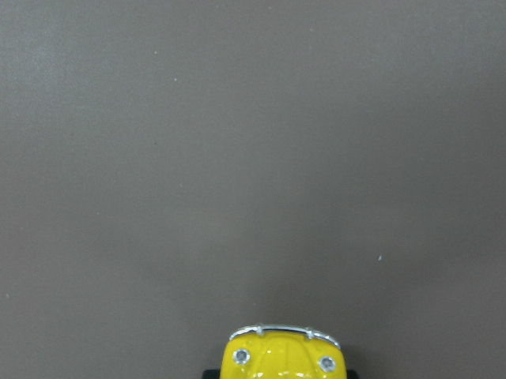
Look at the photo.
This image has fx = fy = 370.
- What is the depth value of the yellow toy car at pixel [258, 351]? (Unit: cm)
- around 13.6 cm
